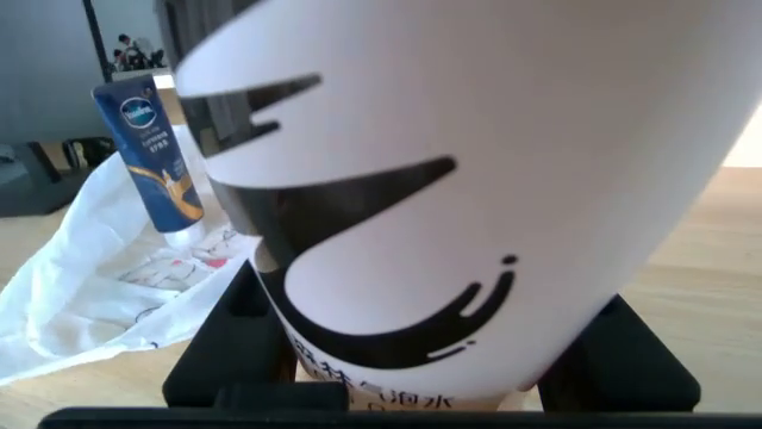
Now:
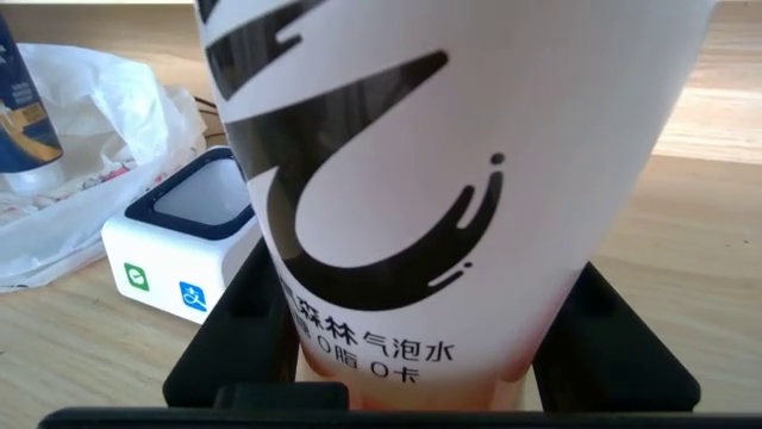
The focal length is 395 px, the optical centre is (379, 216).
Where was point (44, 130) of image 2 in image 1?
[193, 195]
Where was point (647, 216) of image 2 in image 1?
[731, 226]
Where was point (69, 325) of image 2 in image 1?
hidden
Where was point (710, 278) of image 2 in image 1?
out of view
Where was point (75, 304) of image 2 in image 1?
hidden
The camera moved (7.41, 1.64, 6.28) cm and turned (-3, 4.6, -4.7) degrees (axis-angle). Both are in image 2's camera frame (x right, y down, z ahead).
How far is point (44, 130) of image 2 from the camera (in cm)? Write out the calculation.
Same point in image 1: (193, 195)
Lens distortion: small
Without the rotation = (193, 195) rotated by (3, -4.6, 4.7) degrees = (155, 156)
Disparity in x = 155 - 44 = 111 px
Pixels from centre = 155 - 379 = -224 px
Depth = (focal length * move right - pixels from centre * move ahead) / disparity = (395 * 7.41 - (-224) * 6.28) / 111 = (2926.95 - (-1406.72)) / 111 = 4333.67 / 111 = 39.0 cm
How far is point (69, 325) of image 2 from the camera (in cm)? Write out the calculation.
Same point in image 1: hidden, so can't triangulate
Depth: about 23.6 cm
